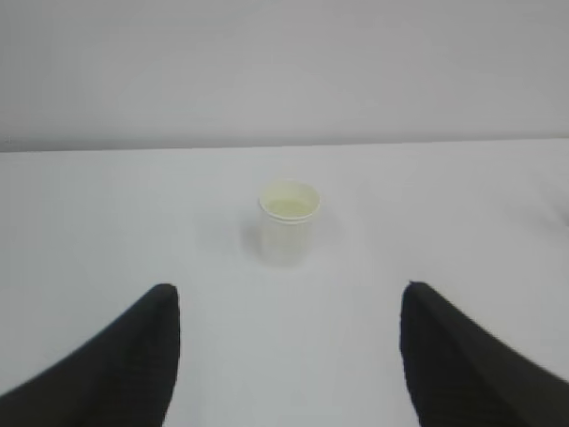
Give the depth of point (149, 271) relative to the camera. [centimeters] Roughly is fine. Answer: 51
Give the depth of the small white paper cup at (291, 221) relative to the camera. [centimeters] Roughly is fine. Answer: 49
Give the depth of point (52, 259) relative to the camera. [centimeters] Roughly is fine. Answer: 51
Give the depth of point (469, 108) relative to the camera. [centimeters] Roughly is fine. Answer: 79
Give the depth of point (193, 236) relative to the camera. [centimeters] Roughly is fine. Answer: 56
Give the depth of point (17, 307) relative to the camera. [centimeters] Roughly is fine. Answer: 46
